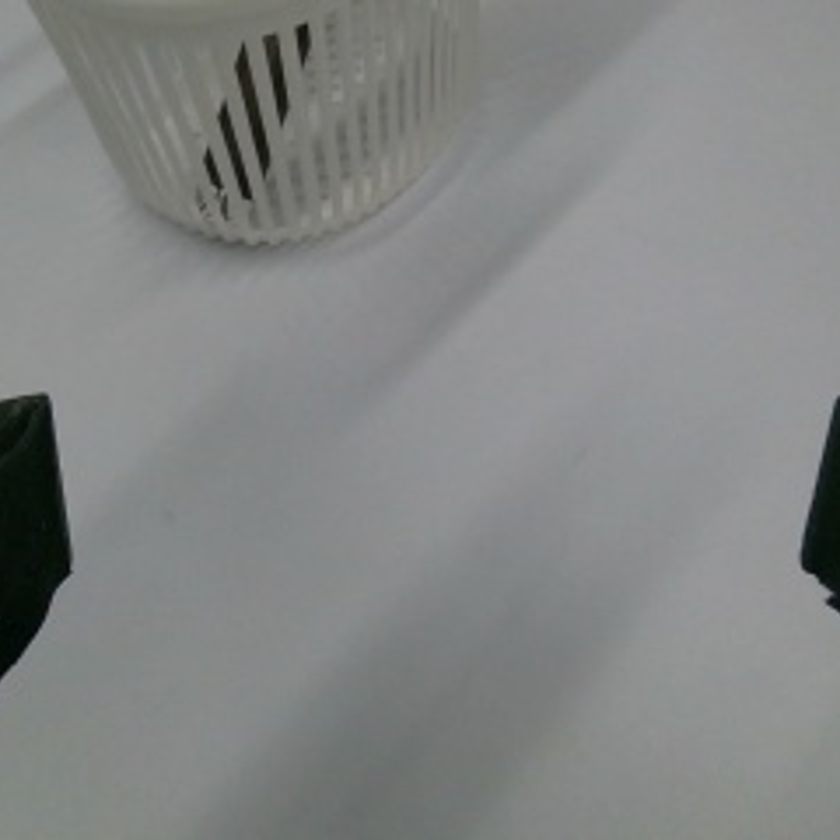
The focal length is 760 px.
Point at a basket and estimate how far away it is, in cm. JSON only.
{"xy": [267, 110], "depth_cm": 18.7}
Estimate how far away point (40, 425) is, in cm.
8.5
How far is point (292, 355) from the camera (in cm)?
21.9
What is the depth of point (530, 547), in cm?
19.3
